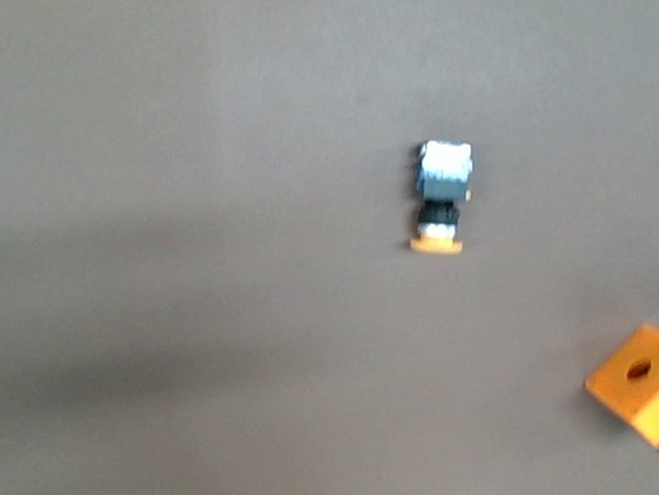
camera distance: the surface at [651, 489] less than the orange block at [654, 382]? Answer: No
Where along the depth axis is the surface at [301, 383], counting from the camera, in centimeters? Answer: 48.7 centimeters
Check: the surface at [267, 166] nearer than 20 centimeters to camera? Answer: No
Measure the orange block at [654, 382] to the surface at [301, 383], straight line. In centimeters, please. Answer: 26.7 centimeters
